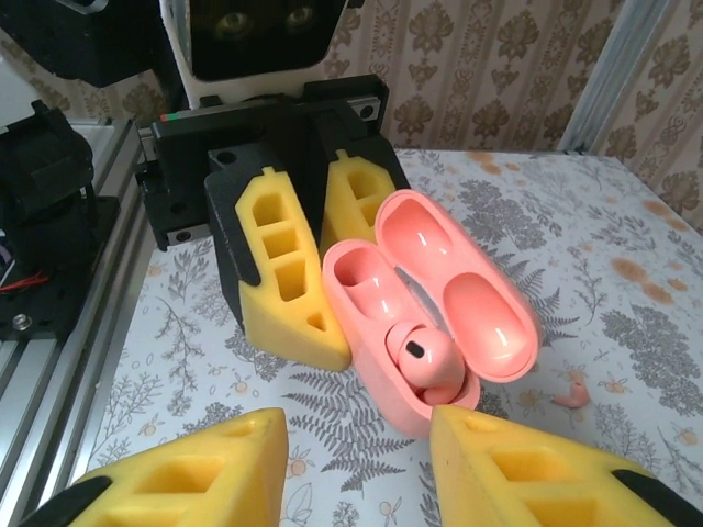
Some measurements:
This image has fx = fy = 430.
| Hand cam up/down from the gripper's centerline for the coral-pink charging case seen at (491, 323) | up |
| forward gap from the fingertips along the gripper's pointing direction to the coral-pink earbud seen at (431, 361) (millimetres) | 11 |
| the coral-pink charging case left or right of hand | right |
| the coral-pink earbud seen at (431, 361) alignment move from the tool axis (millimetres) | right 17, then up 8 |
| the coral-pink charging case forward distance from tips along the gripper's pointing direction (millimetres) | 24 |
